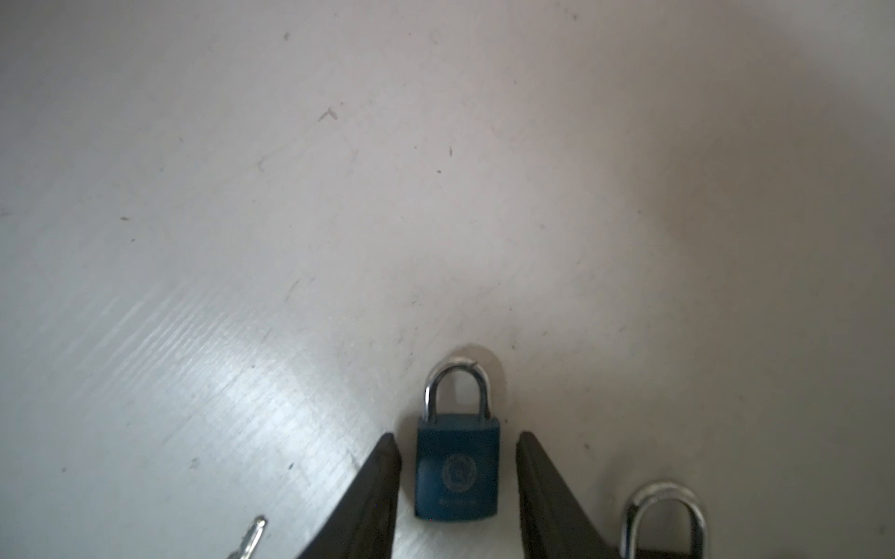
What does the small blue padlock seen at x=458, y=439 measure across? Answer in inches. 0.9 inches, roughly.
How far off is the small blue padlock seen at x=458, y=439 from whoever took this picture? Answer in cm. That's 9.1 centimeters.
